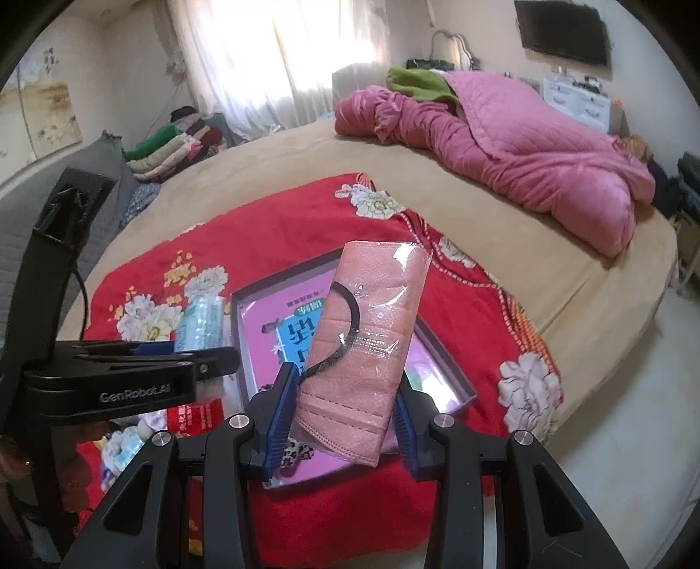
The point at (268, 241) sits 55.4 cm from the camera.
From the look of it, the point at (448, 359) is 27.2 cm from the camera.
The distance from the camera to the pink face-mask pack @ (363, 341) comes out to 10.4 cm.
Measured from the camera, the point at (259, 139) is 148.7 cm away.
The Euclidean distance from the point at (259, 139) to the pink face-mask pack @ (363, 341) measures 183.5 cm.
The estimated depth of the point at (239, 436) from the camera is 6.9 cm.
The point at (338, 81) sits 216.7 cm from the camera.
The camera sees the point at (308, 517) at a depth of 20.4 cm.
